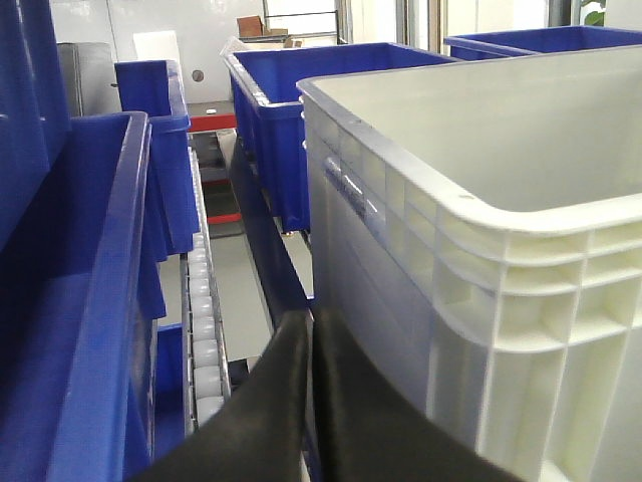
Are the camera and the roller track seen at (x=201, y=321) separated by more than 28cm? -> Yes.
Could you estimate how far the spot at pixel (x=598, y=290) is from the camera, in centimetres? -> 18.7cm.
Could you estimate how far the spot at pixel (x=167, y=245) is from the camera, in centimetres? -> 60.7cm.
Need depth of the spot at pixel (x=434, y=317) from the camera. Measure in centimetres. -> 22.5cm.
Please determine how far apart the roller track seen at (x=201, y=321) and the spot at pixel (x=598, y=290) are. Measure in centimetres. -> 40.4cm.
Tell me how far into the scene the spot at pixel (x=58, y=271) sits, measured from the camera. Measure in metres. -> 0.562m.
